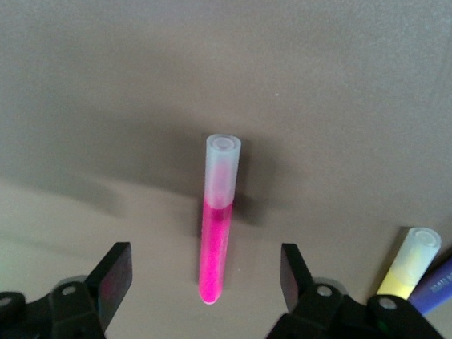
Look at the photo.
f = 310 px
(1) The yellow pen at (409, 263) is not as close as the pink marker at (216, 235) to which side edge of the photo, left or right?
Solution: Left.
(2) Which would a vertical shutter slit moving right-to-left across the frame expose last, the yellow pen at (409, 263) or the pink marker at (216, 235)?
Solution: The pink marker.
